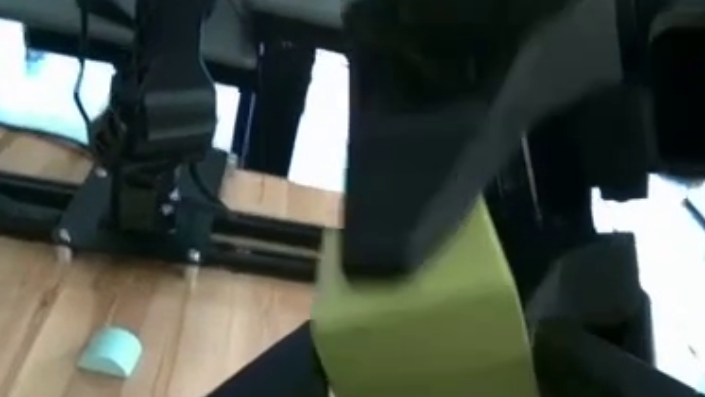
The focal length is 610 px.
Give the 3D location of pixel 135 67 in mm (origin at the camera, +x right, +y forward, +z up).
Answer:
(-164, 479, 99)

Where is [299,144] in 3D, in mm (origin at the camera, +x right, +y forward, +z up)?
(-81, 976, 83)

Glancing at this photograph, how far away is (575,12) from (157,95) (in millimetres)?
400

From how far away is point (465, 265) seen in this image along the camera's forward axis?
0.319 feet

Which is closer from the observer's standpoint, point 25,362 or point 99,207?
point 25,362

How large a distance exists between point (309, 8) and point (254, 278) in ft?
1.532

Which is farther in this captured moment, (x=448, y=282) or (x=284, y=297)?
(x=284, y=297)

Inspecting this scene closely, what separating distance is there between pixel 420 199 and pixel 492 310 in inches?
0.95

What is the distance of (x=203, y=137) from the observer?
20.41 inches

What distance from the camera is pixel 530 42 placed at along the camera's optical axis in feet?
0.425

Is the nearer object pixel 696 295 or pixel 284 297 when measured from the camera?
pixel 284 297

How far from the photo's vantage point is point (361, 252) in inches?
3.95

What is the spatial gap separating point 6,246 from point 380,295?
1.760ft

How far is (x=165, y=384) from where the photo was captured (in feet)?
1.484

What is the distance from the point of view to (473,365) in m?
0.095

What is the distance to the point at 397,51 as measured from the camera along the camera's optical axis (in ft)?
0.499

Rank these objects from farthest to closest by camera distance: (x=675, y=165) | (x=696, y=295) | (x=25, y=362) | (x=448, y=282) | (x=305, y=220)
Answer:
(x=696, y=295)
(x=305, y=220)
(x=25, y=362)
(x=675, y=165)
(x=448, y=282)

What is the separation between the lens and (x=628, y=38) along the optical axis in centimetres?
16.5

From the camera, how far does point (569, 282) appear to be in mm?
156

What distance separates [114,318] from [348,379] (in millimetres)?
448

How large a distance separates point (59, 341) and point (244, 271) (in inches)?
6.80

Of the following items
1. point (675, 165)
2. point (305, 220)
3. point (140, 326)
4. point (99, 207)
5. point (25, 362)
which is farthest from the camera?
point (305, 220)

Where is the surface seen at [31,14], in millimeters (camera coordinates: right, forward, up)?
(-415, 825, 237)
